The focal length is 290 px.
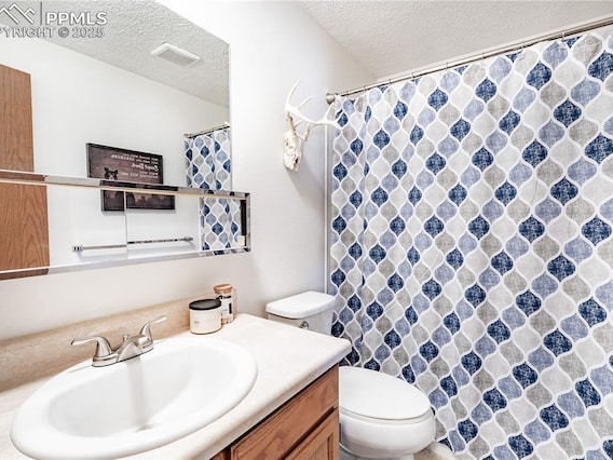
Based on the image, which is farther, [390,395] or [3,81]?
[390,395]

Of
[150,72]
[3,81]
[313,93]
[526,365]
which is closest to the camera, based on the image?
[3,81]

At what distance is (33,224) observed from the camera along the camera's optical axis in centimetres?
76

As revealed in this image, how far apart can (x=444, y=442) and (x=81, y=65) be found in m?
2.08

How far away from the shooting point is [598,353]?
41.7 inches

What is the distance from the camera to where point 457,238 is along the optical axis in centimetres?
135

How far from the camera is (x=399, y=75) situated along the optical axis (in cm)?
229

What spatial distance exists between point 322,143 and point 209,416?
152 centimetres

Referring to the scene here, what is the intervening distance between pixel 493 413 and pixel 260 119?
5.59 ft

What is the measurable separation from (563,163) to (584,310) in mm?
576

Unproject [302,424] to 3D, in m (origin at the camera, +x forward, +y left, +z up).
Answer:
(0.77, 0.01, -0.51)

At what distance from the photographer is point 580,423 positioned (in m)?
1.11

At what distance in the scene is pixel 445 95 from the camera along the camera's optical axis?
53.1 inches

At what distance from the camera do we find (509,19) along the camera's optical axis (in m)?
1.64

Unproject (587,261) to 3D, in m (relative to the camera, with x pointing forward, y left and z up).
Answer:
(1.08, -1.08, -0.12)

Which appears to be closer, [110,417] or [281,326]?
[110,417]

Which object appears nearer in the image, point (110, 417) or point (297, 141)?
point (110, 417)

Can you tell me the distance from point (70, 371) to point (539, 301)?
160 centimetres

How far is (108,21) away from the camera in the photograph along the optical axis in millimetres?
877

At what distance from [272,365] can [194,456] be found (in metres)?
0.31

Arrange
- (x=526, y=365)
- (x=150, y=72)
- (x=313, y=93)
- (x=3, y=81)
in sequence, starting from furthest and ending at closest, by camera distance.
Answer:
(x=313, y=93) → (x=526, y=365) → (x=150, y=72) → (x=3, y=81)

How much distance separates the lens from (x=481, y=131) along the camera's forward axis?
1.27m

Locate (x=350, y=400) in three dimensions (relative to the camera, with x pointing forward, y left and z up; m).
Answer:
(1.20, -0.18, -0.70)
